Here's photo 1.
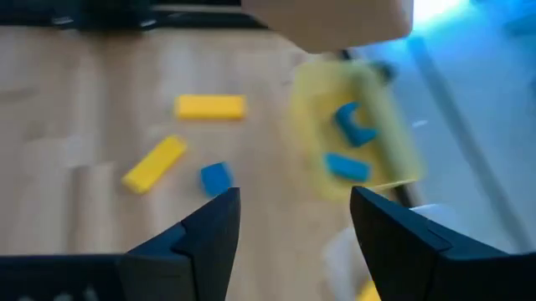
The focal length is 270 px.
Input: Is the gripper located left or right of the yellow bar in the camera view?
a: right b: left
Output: a
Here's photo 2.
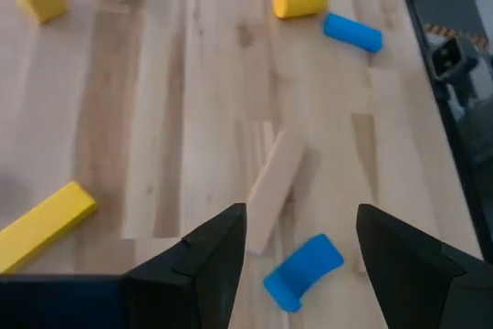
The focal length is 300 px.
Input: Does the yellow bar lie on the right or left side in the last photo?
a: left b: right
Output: a
